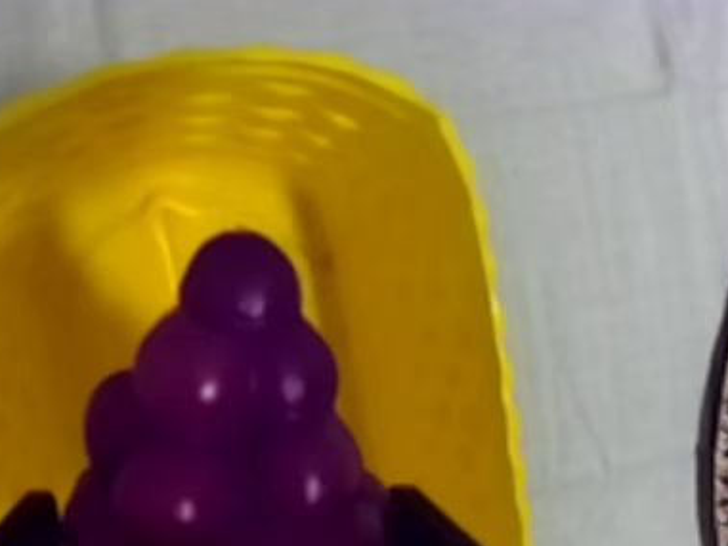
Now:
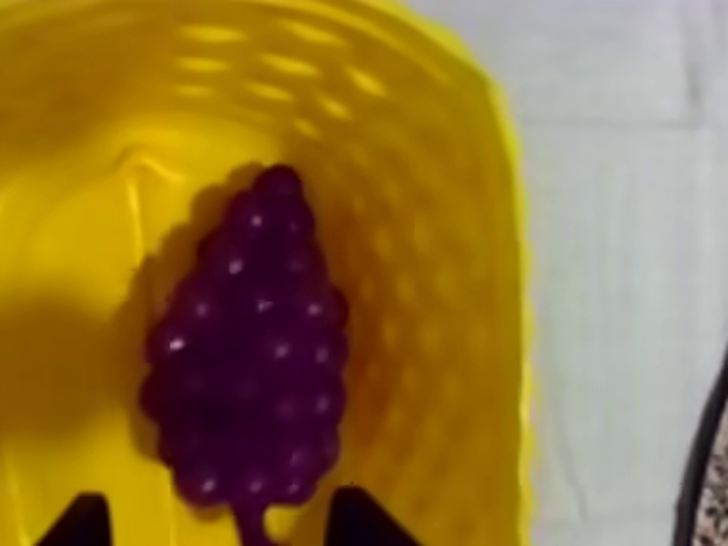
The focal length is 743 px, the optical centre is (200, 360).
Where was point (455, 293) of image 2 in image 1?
[439, 294]
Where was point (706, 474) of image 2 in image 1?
[719, 418]
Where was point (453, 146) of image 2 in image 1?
[418, 169]
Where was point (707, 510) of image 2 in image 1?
[725, 452]
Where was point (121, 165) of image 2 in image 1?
[147, 209]
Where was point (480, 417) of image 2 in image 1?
[471, 398]
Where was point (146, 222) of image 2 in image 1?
[175, 257]
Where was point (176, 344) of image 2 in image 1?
moved
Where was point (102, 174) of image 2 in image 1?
[131, 218]
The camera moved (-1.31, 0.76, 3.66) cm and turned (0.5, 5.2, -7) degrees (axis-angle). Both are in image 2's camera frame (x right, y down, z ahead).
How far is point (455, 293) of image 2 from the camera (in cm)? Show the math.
Same point in image 1: (439, 294)
Lens distortion: too large to triangulate
Depth ≈ 19.1 cm
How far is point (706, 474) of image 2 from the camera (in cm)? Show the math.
Same point in image 1: (719, 418)
Lens distortion: too large to triangulate
Depth ≈ 27.6 cm
